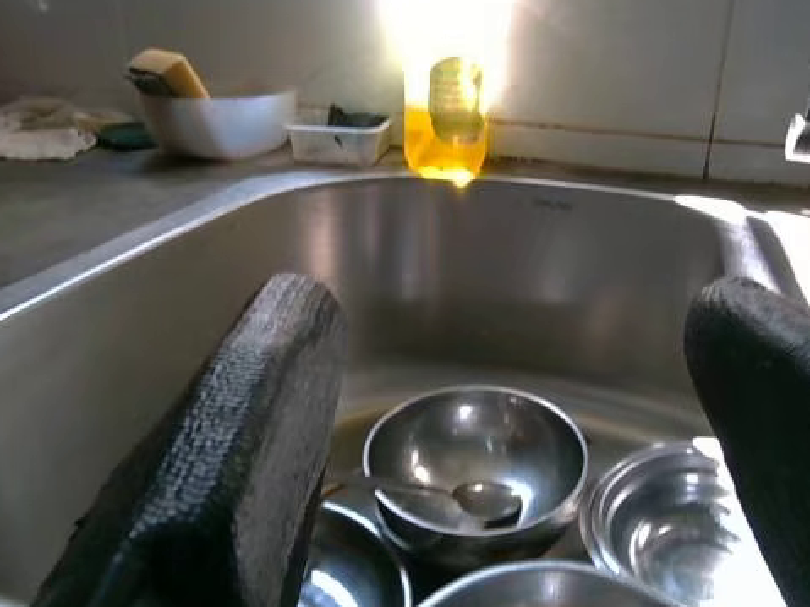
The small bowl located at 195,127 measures 0.052 m across.
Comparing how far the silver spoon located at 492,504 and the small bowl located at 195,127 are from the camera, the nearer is the silver spoon.
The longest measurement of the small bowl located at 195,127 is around 0.116 m.
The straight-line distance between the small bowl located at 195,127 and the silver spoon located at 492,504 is 0.377 m.
